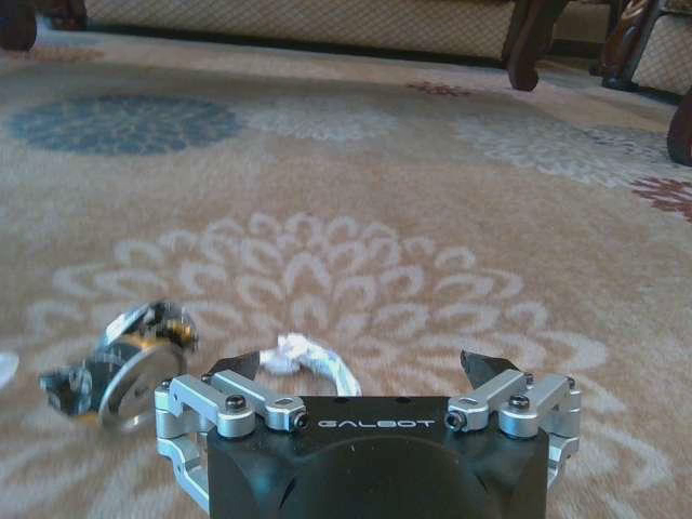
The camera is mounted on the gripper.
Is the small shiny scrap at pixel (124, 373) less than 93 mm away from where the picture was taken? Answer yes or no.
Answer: no
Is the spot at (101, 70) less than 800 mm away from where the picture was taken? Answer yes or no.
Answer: no
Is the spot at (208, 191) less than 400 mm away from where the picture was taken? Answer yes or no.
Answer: no
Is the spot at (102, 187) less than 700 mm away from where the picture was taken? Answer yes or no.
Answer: yes
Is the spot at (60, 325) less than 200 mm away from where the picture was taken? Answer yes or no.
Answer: no
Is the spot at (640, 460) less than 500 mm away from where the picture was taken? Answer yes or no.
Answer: yes
